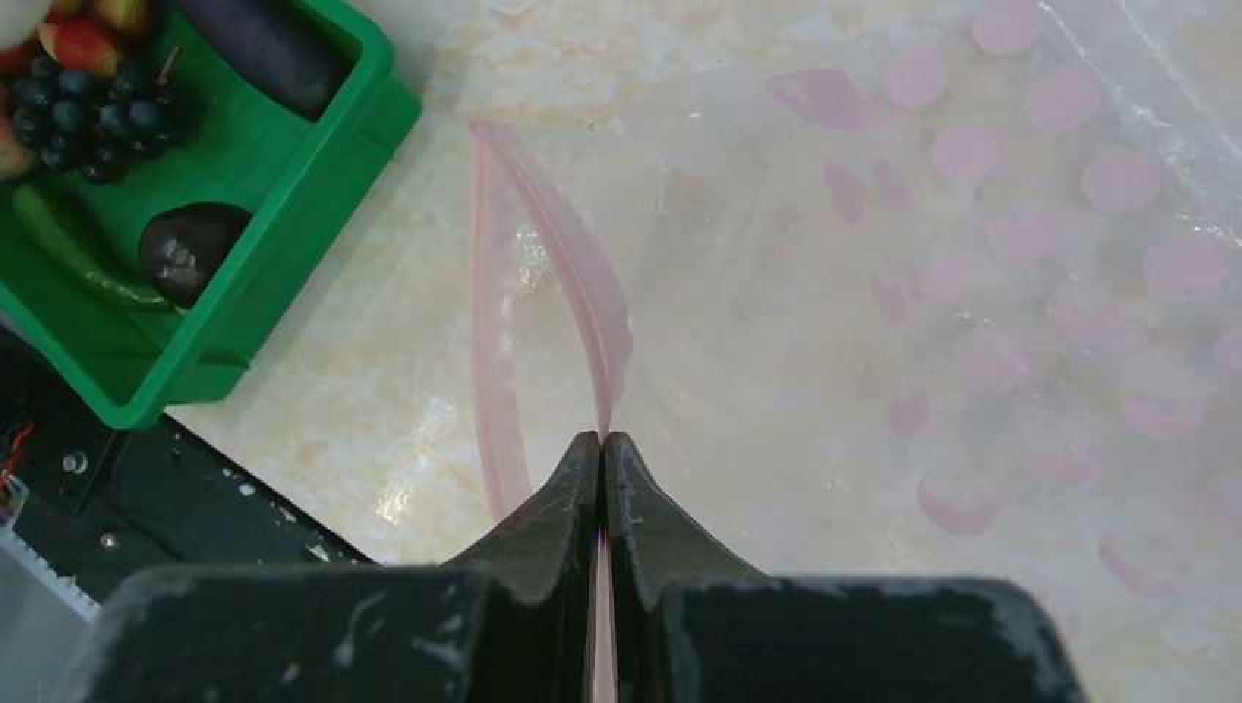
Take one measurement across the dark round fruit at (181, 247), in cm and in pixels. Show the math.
Actual span ≈ 5.4 cm
Edge pixels: (155, 287), (212, 202)
Span in pixels = √((212 − 155)² + (287 − 202)²) = 102 px
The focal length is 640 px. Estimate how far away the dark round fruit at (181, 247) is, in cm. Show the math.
Depth = focal length × actual span ÷ span in pixels = 640 × 5.4 ÷ 102 = 33.9 cm
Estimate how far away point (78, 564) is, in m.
0.389
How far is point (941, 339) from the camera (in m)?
0.286
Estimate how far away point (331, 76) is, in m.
0.341
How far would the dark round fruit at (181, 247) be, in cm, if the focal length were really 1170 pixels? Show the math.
Depth = focal length × actual span ÷ span in pixels = 1170 × 5.4 ÷ 102 = 61.9 cm
